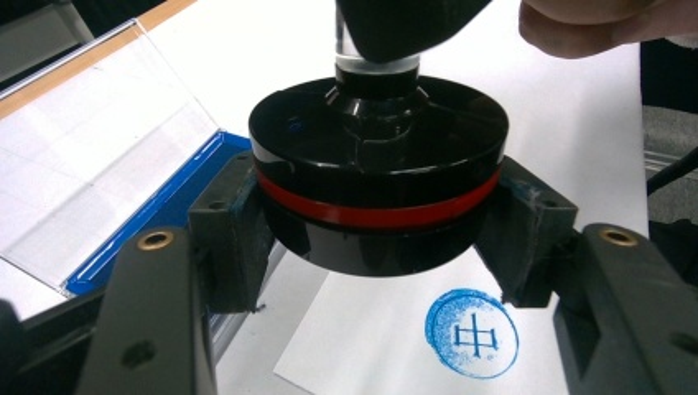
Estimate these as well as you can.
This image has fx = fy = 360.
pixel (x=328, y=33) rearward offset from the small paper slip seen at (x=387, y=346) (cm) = 21.2
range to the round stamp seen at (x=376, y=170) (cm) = 6.8
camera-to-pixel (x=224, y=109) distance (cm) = 30.3
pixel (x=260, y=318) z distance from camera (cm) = 18.1
